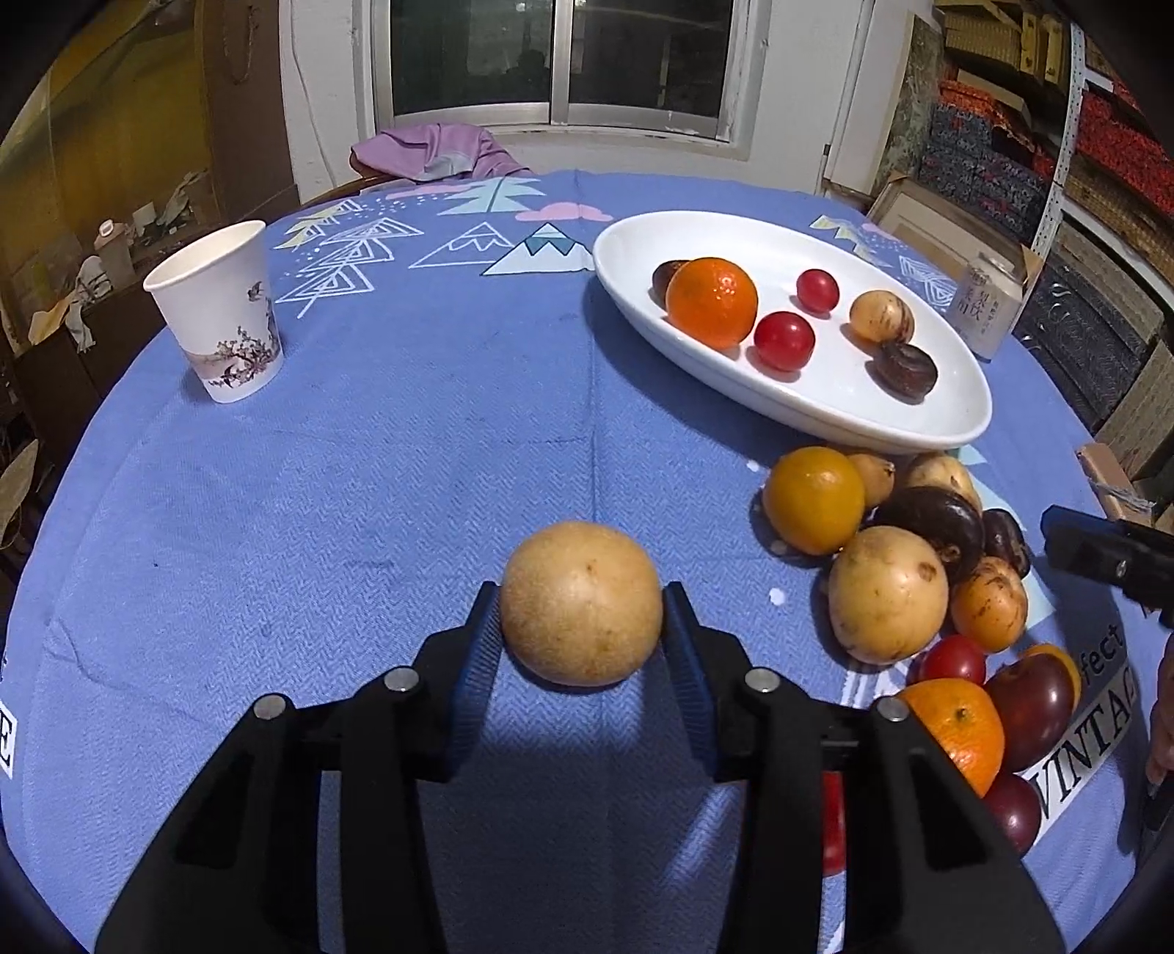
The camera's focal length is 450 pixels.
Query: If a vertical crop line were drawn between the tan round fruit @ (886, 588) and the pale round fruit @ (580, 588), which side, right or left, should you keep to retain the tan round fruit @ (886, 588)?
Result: Right
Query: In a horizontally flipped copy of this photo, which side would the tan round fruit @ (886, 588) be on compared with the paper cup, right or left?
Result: Left
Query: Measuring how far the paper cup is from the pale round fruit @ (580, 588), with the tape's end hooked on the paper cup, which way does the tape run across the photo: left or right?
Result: Right
